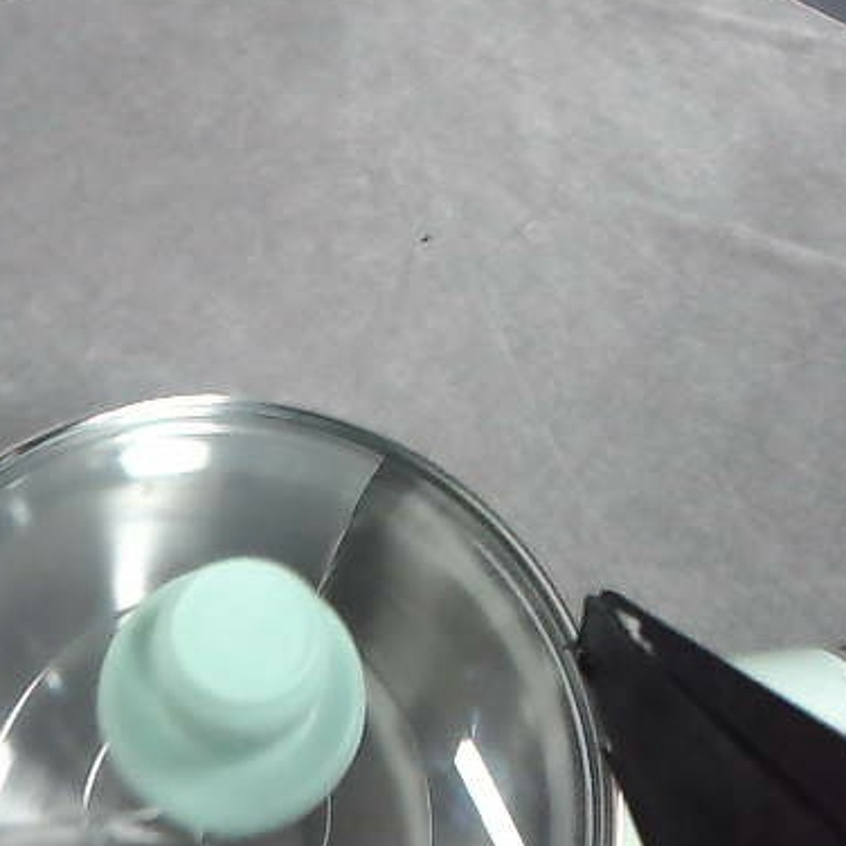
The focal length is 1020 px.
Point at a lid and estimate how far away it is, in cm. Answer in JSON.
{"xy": [127, 500], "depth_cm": 24.2}
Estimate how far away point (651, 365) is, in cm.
47.2
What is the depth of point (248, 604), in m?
0.177
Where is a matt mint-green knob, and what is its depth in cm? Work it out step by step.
Position in the image: (232, 680)
Edge pixels: (152, 594), (312, 806)
Apparent span = sqrt((312 - 152)^2 + (806 - 594)^2) = 266 px
Real span: about 4.7 cm
Depth = focal length * real span / apparent span = 1020 * 4.7 / 266 = 18.0 cm
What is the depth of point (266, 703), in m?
0.172
